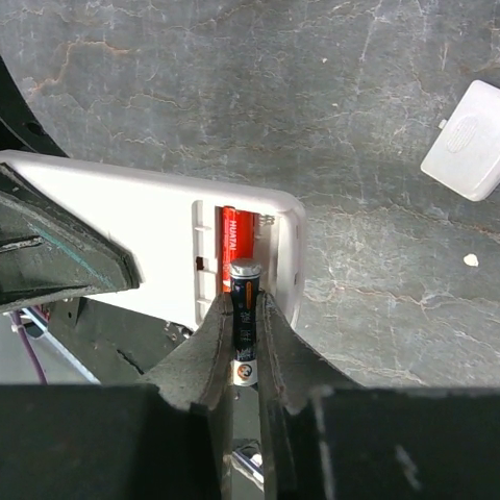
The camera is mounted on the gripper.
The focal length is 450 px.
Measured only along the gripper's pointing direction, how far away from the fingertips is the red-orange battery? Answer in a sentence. Projected onto the approach axis, the distance from the fingertips to the red-orange battery comes to 1.5 cm.
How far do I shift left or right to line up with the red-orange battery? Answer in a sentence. Lining my fingers up with the red-orange battery takes a sideways move of 0.2 cm to the left.
